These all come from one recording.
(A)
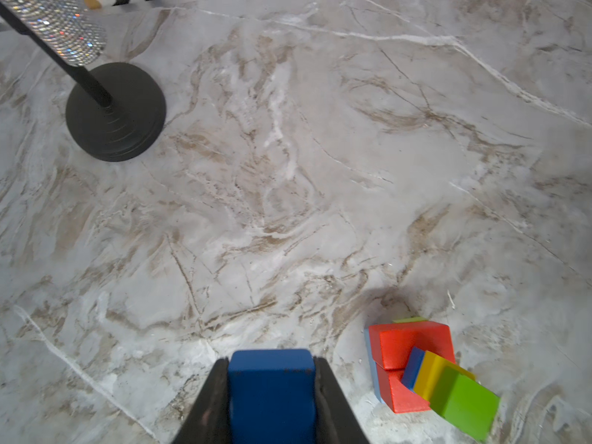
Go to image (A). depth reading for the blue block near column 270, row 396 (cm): 7.8
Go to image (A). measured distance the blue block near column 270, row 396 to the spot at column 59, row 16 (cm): 24.3
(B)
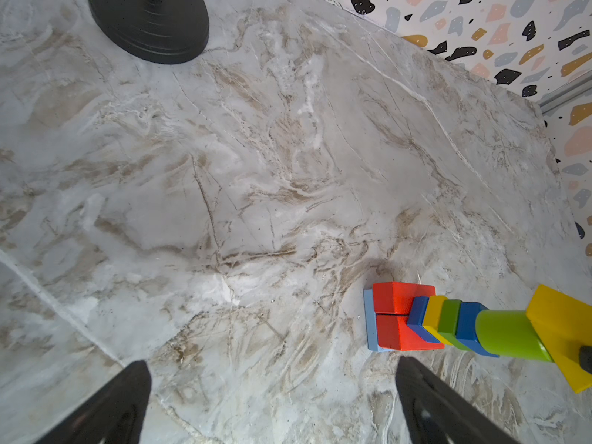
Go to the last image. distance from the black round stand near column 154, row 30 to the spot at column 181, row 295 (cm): 24.5
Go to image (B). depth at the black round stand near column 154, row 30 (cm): 24.6
